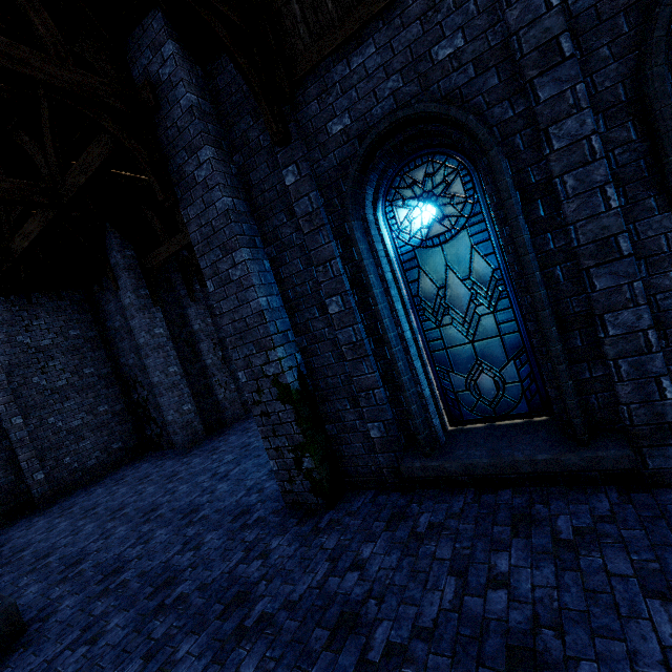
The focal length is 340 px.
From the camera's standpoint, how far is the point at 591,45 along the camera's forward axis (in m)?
3.11

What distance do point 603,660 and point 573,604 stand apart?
1.39 ft

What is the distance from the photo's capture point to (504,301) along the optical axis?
4230mm

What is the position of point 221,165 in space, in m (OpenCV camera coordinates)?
(-1.71, -2.54, 5.00)

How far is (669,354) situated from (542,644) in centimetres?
284

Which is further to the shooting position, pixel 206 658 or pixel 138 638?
pixel 138 638

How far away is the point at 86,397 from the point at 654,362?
15823mm

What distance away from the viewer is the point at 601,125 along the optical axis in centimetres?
319

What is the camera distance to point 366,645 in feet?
9.47

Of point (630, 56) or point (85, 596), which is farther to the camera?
point (85, 596)

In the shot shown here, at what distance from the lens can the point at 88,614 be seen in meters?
4.58

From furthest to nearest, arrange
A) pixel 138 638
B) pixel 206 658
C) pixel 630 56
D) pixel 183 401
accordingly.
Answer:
pixel 183 401
pixel 138 638
pixel 206 658
pixel 630 56

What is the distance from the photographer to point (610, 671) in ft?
7.16

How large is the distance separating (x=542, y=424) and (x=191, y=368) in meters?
12.3

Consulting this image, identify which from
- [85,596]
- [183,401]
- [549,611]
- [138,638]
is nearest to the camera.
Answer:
[549,611]

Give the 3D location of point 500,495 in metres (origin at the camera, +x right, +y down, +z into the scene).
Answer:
(2.05, 1.99, 4.20)

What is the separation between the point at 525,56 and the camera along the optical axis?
3.29 m

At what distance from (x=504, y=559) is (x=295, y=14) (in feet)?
22.1

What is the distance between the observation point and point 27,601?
17.9ft

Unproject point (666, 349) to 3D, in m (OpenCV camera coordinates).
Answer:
(3.23, 0.13, 3.29)

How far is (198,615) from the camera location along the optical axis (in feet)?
12.7

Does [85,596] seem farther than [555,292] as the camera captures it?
Yes

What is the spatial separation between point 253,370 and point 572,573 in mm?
4393
